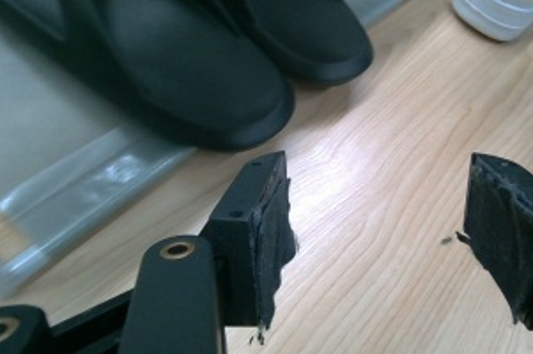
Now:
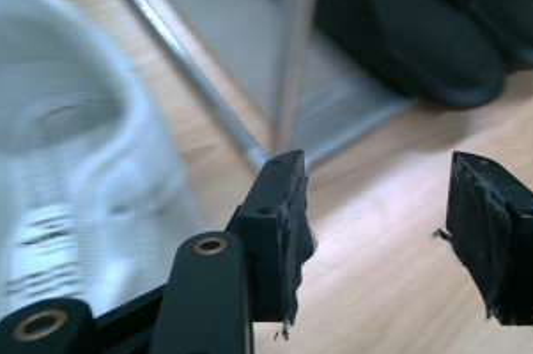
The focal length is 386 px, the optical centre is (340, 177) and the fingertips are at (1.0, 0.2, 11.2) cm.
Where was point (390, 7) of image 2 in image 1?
[148, 46]
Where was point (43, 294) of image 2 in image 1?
out of view
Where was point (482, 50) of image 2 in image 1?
[265, 77]
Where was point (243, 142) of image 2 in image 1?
out of view
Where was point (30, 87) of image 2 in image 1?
out of view
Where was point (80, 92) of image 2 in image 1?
out of view
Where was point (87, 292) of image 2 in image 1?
out of view
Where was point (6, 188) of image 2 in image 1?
out of view
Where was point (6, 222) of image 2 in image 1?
out of view
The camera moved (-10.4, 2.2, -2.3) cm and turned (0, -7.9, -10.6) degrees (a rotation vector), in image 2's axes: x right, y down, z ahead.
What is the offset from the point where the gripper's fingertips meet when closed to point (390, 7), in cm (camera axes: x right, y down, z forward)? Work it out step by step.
Match in image 1: (148, 46)
Lens distortion: small
Without the rotation = (148, 46) rotated by (0, 7.9, 10.6) degrees = (236, 26)
Shift in x = 236 - 390 = -154 px
Pixels from centre = 236 - 340 = -104 px
Depth = (focal length × move right - pixels from centre × move ahead) / shift = (386 × (-10.4) - (-104) × (-2.3)) / (-154) = (-4014.4 - 239.2) / (-154) = -4253.6 / (-154) = 27.6 cm
Right of the camera = (x - centre x) × depth / focal length = (390 - 340) × 27.6 / 386 = 3.6 cm
Down from the camera = (y - centre y) × depth / focal length = (7 - 177) × 27.6 / 386 = -12.2 cm
From the fingertips = (right, down, depth) - fingertips = (3.6, -12.2, 27.6) - (1.0, 0.2, 11.2) = (2.6, -12.4, 16.4) cm
Between the fingers? no
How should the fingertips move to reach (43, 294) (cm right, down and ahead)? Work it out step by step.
Match in image 1: out of view, so can't triangulate
Estimated depth ≈ 13.2 cm
Right of the camera ≈ -10.3 cm
Down from the camera ≈ 4.1 cm
From the fingertips = (right, down, depth) - fingertips = (-10.3, 4.1, 13.2) - (1.0, 0.2, 11.2) = (-11.3, 3.9, 2.0) cm
Between the fingers? no
